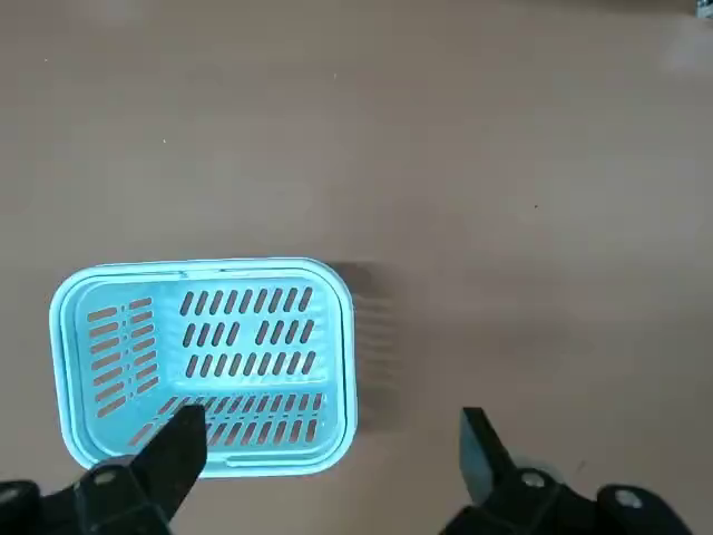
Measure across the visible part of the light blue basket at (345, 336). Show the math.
Real span ≈ 32.3 cm
Edge pixels: (55, 373), (354, 364)
Span in the image = √((354 − 55)² + (373 − 364)²) = 299 px
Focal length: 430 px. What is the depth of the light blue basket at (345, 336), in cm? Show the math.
Distance from the camera = focal length × real span ÷ span in the image = 430 × 32.3 ÷ 299 = 46.5 cm
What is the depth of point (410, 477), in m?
0.653
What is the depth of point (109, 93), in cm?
60.7
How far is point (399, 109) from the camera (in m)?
0.602
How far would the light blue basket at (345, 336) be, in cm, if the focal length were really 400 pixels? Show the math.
Distance from the camera = focal length × real span ÷ span in the image = 400 × 32.3 ÷ 299 = 43.2 cm
